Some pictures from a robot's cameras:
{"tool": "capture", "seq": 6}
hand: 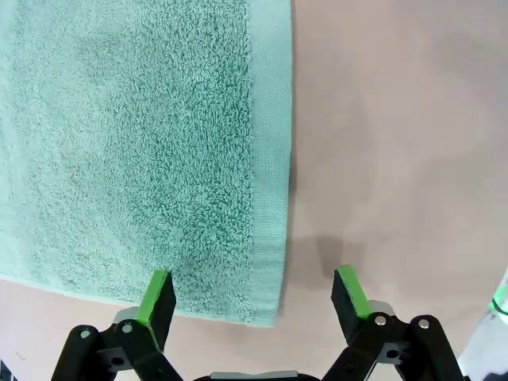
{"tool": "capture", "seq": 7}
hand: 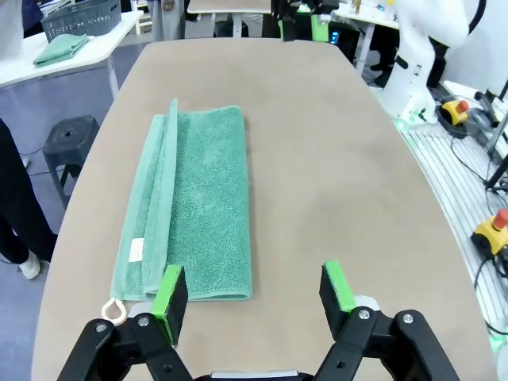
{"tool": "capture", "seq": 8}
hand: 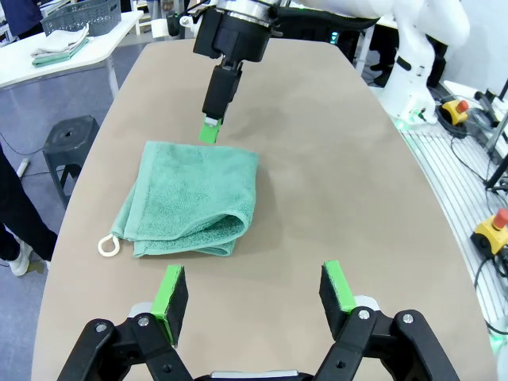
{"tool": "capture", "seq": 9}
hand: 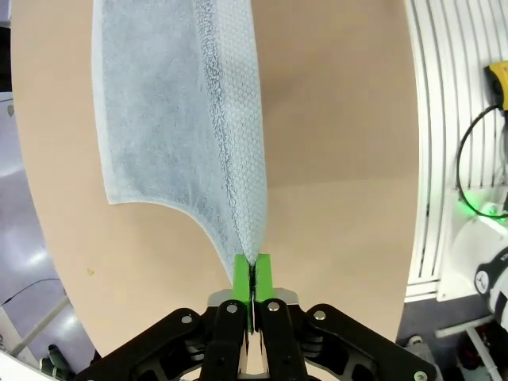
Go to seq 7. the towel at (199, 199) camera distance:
39.8 cm
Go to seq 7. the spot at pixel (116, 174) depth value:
42.5 cm
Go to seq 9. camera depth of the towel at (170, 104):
31.9 cm
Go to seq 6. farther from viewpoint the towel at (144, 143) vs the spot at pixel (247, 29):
the towel at (144, 143)
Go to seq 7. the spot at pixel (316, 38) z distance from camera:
34.7 cm
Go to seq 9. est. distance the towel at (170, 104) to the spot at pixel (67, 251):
32.9 cm
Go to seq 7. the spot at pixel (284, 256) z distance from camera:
35.0 cm
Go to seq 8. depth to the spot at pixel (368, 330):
8.7 cm
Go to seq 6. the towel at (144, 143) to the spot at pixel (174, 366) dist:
17.4 cm
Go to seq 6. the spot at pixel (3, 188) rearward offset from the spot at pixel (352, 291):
3.9 cm
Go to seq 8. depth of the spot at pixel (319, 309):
30.9 cm
